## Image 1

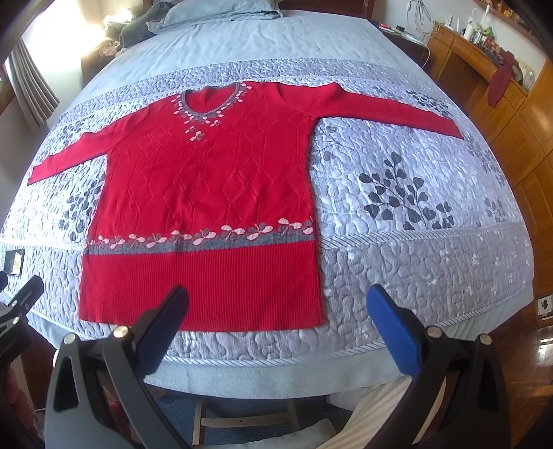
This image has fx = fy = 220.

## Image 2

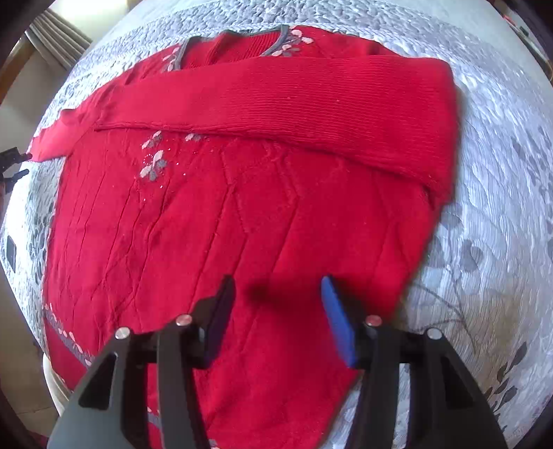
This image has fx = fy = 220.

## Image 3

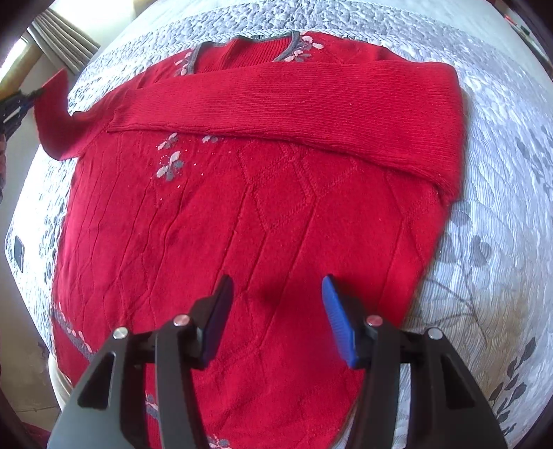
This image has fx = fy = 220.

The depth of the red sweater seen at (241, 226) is 15.7 cm.
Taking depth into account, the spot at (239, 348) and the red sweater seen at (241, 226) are 8.9 cm apart.
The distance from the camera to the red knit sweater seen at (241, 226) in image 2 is 14.9 cm.
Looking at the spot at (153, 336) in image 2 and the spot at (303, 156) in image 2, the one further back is the spot at (303, 156) in image 2.
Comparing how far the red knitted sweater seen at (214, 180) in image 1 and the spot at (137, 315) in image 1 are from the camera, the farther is the red knitted sweater seen at (214, 180) in image 1.
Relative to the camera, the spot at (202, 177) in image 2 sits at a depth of 16.5 cm.
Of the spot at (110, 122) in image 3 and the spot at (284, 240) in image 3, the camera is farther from the spot at (110, 122) in image 3.
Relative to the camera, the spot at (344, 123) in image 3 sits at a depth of 15.3 cm.
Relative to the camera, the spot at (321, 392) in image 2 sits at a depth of 10.9 cm.
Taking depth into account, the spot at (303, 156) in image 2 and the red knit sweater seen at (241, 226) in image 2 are 6.7 cm apart.
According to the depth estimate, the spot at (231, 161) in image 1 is 37.0 cm from the camera.
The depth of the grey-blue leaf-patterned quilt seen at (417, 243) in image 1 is 29.6 cm.
